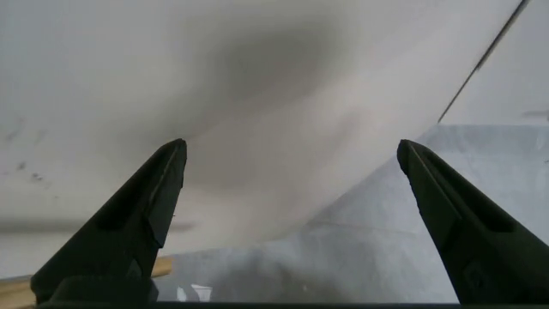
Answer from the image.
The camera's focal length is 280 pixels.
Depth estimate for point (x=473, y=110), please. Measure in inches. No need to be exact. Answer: 20in
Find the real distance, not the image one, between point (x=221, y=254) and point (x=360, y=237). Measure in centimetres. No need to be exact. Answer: 37cm
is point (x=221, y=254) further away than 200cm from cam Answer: No
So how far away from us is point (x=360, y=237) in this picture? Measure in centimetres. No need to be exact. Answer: 67cm
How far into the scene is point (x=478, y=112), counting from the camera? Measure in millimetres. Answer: 511mm
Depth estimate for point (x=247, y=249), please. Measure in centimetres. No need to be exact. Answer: 76cm
